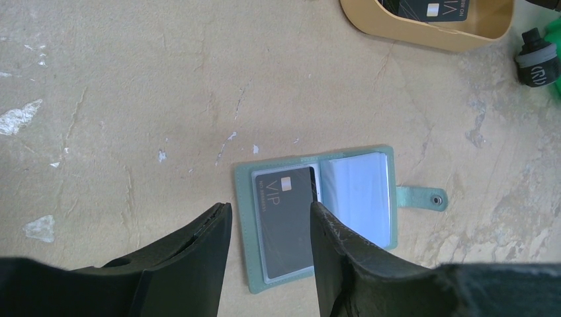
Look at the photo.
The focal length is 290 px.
Hey, which is nearer the camera, the spot at (299, 235) or the spot at (532, 120)? Tell me briefly. -> The spot at (299, 235) is the nearer one.
Say which is more distant from the camera: the spot at (343, 86) or the spot at (444, 86). Tell me briefly. -> My answer is the spot at (444, 86).
Quick check: how far is the spot at (343, 86) from the spot at (532, 120)? Tell me briefly. -> It comes to 30.2 centimetres.
Does the spot at (306, 257) or the spot at (141, 117) sit farther from the camera? Tell me briefly. -> The spot at (306, 257) is further.
What is the direct line distance between the spot at (306, 257) and the spot at (422, 24)? Tell me briefly. -> Close to 22.4 centimetres.
